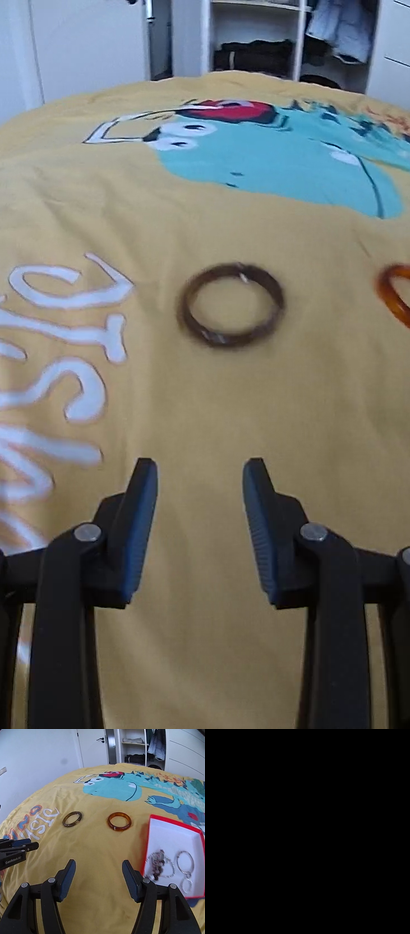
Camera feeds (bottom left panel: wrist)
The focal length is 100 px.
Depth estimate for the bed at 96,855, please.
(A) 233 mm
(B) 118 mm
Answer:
(A)
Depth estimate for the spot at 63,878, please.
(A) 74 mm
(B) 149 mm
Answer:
(A)
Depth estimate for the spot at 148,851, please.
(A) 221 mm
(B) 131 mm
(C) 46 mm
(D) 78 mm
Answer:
(A)
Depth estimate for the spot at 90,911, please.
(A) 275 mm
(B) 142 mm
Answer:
(B)
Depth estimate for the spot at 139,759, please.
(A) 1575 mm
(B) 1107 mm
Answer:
(B)
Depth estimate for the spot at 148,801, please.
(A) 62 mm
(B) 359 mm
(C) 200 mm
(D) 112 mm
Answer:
(B)
